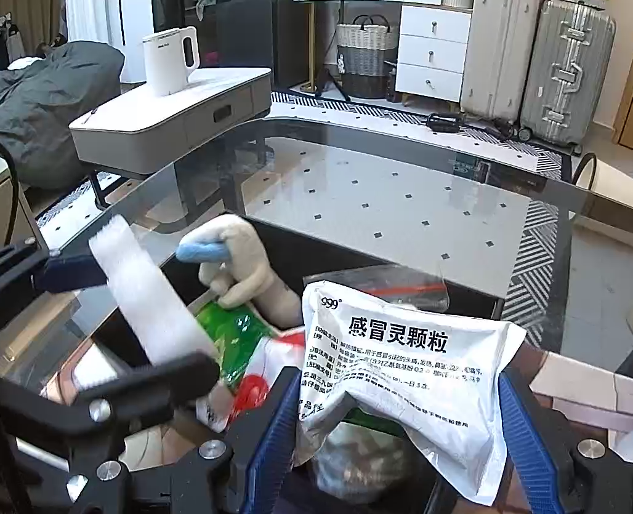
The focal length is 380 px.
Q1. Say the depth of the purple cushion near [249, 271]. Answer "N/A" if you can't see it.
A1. N/A

Q2. what depth is the spot at pixel [294, 29] at
A2. I'd say 197.2cm.

